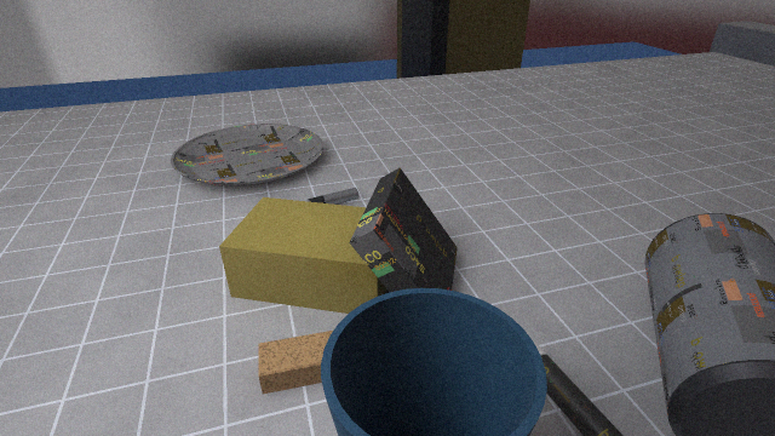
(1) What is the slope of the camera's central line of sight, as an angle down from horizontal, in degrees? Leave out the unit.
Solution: 31
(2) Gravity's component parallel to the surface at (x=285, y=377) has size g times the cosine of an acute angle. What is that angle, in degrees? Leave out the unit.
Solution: 1
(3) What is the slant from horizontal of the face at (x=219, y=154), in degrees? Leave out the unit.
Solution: 0
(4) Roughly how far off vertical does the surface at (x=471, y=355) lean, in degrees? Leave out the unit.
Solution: 8
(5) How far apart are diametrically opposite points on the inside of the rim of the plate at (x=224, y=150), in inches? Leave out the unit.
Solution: 5.7
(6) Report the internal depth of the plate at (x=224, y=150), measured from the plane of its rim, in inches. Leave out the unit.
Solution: 0.4
